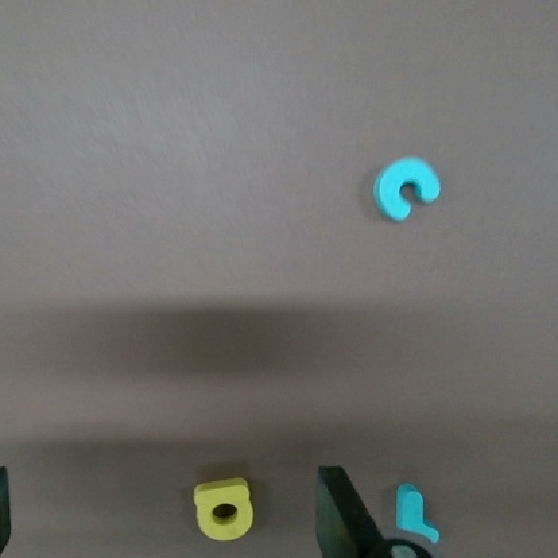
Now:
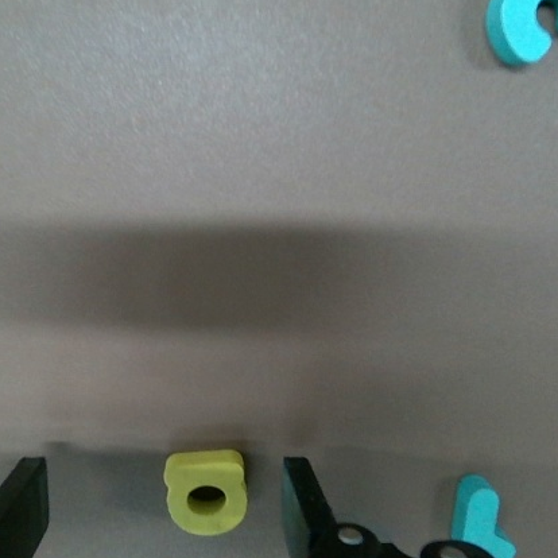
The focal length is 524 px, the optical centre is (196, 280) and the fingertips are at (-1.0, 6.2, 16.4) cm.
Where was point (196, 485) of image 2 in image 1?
[217, 504]
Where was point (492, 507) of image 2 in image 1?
[419, 504]
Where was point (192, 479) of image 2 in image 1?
[214, 499]
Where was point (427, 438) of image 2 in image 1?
[372, 458]
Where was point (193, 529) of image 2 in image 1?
[216, 536]
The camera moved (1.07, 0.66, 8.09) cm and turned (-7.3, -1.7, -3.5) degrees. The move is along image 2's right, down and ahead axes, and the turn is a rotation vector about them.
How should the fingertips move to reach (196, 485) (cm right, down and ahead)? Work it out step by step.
In image 1: (217, 504)
Lens distortion: small
Without the rotation = (217, 504) rotated by (7.3, 1.7, 3.5) degrees = (220, 430)
Disparity in y = 430 - 485 = -55 px
Pixels from centre = 430 - 280 = 150 px
Depth = (focal length * move down - pixels from centre * move ahead) / disparity = (524 * 0.66 - 150 * 8.09) / (-55) = (345.84 - 1213.5) / (-55) = -867.66 / (-55) = 15.8 cm
Right of the camera = (x - centre x) * depth / focal length = (196 - 196) * 15.8 / 524 = 0.0 cm
Down from the camera = (y - centre y) * depth / focal length = (485 - 280) * 15.8 / 524 = 6.2 cm
From the fingertips = (right, down, depth) - fingertips = (0.0, 6.2, 15.8) - (-1.0, 6.2, 16.4) = (1.0, 0.0, -0.6) cm
Between the fingers? yes
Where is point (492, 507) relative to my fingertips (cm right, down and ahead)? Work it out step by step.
In image 1: (419, 504)
Lens distortion: small
Without the rotation = (419, 504) rotated by (7.3, 1.7, 3.5) degrees = (415, 444)
Disparity in x = 415 - 492 = -77 px
Pixels from centre = 415 - 196 = 219 px
Depth = (focal length * move right - pixels from centre * move ahead) / disparity = (524 * 1.07 - 219 * 8.09) / (-77) = (560.68 - 1771.71) / (-77) = -1211.03 / (-77) = 15.7 cm
Right of the camera: about 9.0 cm
Down from the camera: about 6.9 cm
From the fingertips = (right, down, depth) - fingertips = (9.0, 6.9, 15.7) - (-1.0, 6.2, 16.4) = (10.0, 0.7, -0.7) cm
Between the fingers? no
